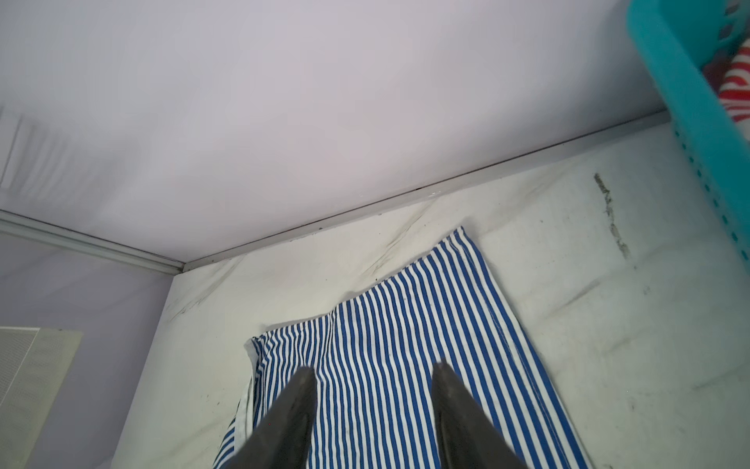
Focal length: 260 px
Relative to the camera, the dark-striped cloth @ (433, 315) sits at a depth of 26 centimetres.
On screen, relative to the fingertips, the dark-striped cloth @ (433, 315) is higher.
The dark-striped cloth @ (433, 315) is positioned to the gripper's right.
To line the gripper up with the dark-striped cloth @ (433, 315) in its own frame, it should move 6 centimetres to the right and 10 centimetres down.
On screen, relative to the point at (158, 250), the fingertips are lower.
